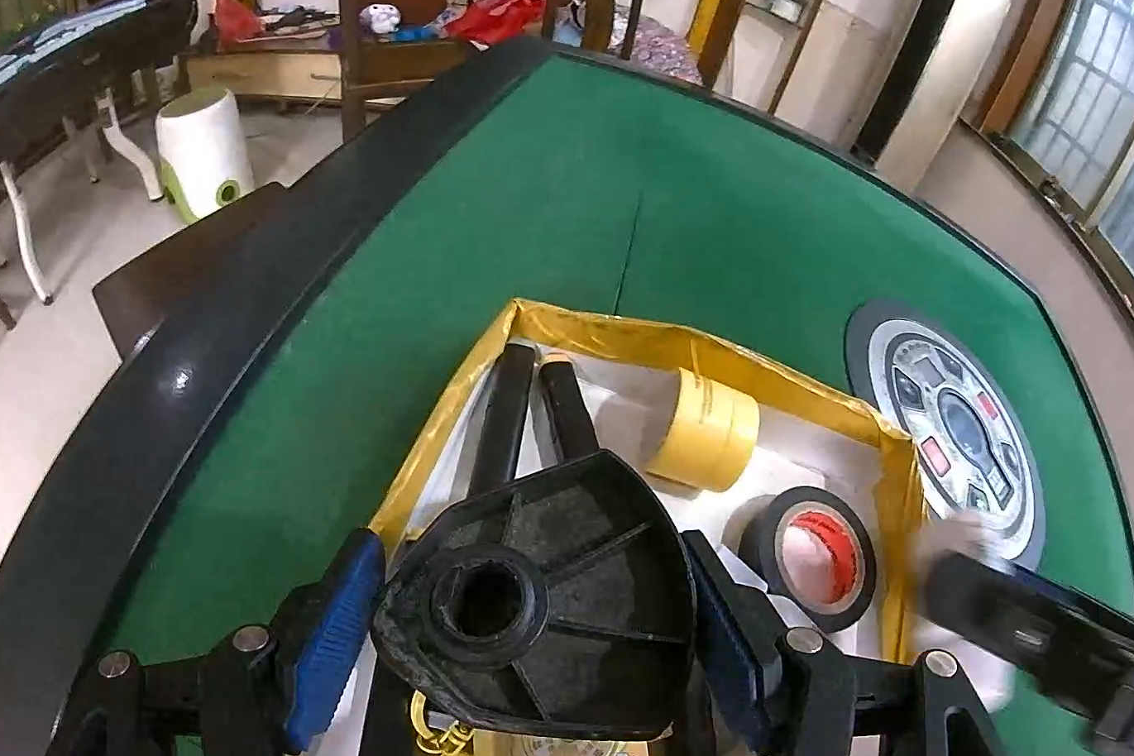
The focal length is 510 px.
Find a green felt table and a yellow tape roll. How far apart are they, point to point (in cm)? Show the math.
Green felt table: pixel (533, 203), depth ≈ 28.7 cm
Yellow tape roll: pixel (701, 428), depth ≈ 16.2 cm
Gap across the image ≈ 13.8 cm
Depth gap = 28.7 - 16.2 = 12.5 cm
Straight-line distance = sqrt(gap across the image^2 + depth gap^2) = sqrt(13.8^2 + 12.5^2) = 18.6 cm
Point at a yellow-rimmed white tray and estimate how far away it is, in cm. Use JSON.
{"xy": [699, 340], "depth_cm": 17.4}
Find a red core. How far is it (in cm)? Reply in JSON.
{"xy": [815, 558], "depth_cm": 16.4}
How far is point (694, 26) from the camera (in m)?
1.549
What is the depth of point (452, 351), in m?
0.209
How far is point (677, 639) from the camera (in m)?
0.086
